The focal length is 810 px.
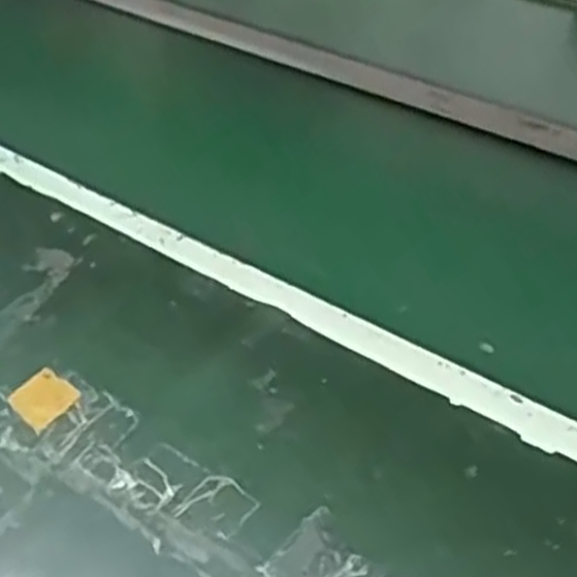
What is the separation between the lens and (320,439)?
1.878 ft

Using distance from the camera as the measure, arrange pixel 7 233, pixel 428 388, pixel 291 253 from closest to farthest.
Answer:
1. pixel 428 388
2. pixel 7 233
3. pixel 291 253

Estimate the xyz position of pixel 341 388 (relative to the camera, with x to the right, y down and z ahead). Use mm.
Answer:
(40, 75, 601)

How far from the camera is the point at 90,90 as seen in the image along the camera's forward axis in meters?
1.04

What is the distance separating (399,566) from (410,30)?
0.92 m

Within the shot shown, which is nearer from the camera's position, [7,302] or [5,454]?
[5,454]

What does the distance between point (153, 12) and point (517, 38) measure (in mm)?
508

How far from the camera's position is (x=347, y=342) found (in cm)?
63.6

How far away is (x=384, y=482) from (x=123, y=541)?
17.7 cm

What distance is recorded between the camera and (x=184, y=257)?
71.0 cm

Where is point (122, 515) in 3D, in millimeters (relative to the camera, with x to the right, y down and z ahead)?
(-111, 152, 533)

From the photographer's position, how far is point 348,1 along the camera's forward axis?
1230mm

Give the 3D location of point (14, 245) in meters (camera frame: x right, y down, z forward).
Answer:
(-0.244, -0.038, 0.732)

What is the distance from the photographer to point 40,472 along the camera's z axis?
0.56 m

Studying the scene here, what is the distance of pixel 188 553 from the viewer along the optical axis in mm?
511

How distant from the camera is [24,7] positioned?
120.2 cm

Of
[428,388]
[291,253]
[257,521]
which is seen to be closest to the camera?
[257,521]

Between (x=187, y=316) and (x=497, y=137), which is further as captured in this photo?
(x=497, y=137)

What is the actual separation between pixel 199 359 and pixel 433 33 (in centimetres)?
76.9

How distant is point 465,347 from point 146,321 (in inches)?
10.45

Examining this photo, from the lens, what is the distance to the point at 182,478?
1.816 feet

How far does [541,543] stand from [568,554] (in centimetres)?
1.7

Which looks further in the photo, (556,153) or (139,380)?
(556,153)
